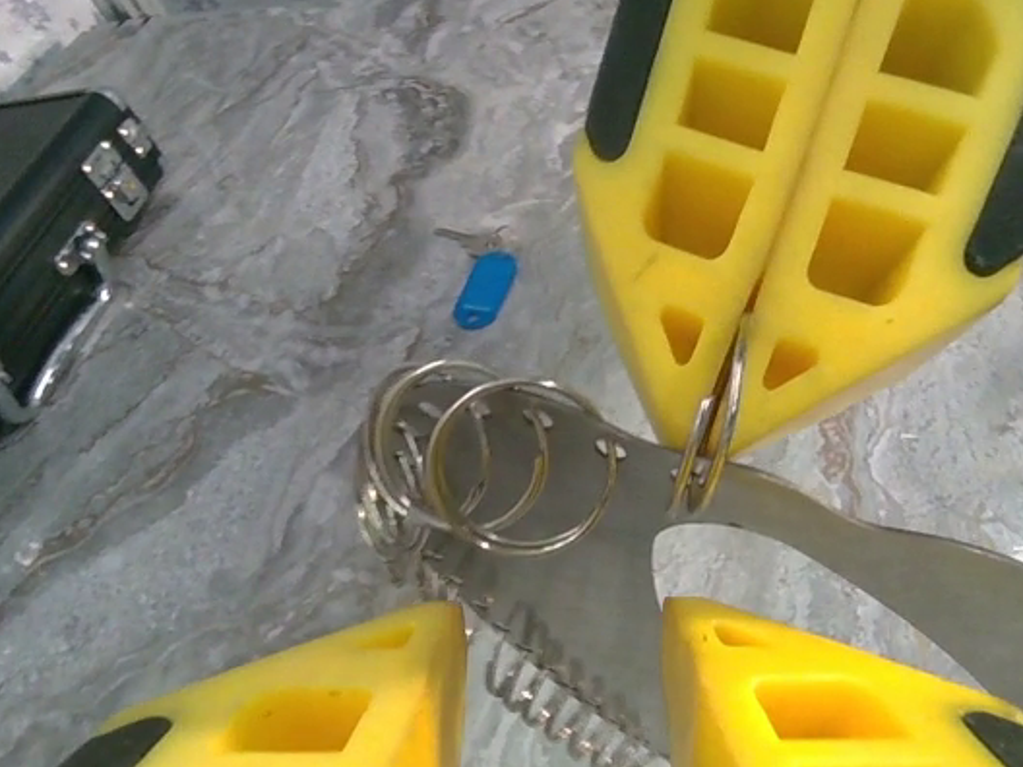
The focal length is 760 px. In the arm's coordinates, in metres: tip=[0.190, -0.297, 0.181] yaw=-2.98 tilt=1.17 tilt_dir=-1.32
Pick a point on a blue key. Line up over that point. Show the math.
Blue key: at (489, 283)
Going straight down, the gripper lands: below the image
Error right in the image ≈ -0.065 m
Error up in the image ≈ 0.236 m
Image right, in the arm's axes = (cos(yaw), sin(yaw)) = (cos(-2.98), sin(-2.98)) = (-0.987, -0.161)
Image up, in the arm's axes = (-sin(yaw), cos(yaw)) = (0.161, -0.987)
Move = error right × image right + error up × image up = -0.065 × (-0.987, -0.161) + 0.236 × (0.161, -0.987) = (0.102, -0.222) m
Goal = tip + move = (0.190, -0.297) + (0.102, -0.222) = (0.292, -0.519) m
Distance to move = √(0.102² + (-0.222)²) = 0.244 m
Lined up before the move (within 0.02 m)? 0.244 ≥ 0.02, so no
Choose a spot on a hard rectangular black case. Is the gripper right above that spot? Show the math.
Hard rectangular black case: at (37, 183)
Going straight down, the gripper lands: below the image
Error right in the image ≈ -0.292 m
Error up in the image ≈ 0.288 m
Image right, in the arm's axes = (cos(yaw), sin(yaw)) = (cos(-2.98), sin(-2.98)) = (-0.987, -0.161)
Image up, in the arm's axes = (-sin(yaw), cos(yaw)) = (0.161, -0.987)
Move = error right × image right + error up × image up = -0.292 × (-0.987, -0.161) + 0.288 × (0.161, -0.987) = (0.335, -0.237) m
Goal = tip + move = (0.190, -0.297) + (0.335, -0.237) = (0.525, -0.534) m
Distance to move = √(0.335² + (-0.237)²) = 0.410 m
Lined up (within 0.02 m)? 0.410 ≥ 0.02, so no
